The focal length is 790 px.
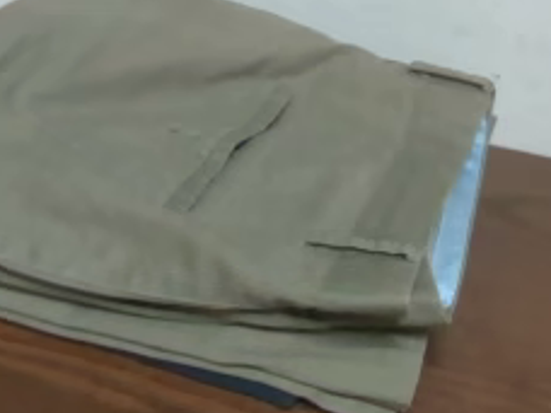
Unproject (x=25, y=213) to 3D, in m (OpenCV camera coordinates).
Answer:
(-0.109, 0.003, 0.351)

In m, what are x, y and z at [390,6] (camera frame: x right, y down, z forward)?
(0.083, -0.144, 0.566)

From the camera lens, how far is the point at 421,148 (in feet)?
1.366

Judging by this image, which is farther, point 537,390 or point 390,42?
point 390,42

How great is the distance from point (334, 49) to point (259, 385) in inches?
8.52

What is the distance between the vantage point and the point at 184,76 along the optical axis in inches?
17.52

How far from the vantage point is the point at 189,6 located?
0.478 meters

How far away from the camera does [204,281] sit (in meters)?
0.329

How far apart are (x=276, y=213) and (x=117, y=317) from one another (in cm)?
8.4

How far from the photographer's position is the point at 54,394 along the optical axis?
327mm

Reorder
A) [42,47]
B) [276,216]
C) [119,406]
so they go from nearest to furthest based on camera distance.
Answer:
1. [119,406]
2. [276,216]
3. [42,47]

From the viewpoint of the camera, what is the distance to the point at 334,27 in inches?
22.97

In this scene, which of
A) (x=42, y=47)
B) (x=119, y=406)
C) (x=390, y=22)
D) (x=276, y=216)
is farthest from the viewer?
(x=390, y=22)

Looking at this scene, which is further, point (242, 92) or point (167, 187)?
point (242, 92)

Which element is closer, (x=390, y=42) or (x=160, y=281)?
(x=160, y=281)

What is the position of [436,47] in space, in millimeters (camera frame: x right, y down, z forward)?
(118, -117, 574)

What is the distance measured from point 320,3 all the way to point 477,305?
26.7 cm

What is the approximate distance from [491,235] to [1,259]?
29.3 cm

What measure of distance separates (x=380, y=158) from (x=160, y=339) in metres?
0.148

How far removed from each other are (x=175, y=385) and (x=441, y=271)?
126 mm

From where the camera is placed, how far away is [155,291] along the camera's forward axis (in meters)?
0.329

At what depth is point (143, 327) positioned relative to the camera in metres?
0.341

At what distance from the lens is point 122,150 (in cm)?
39.1
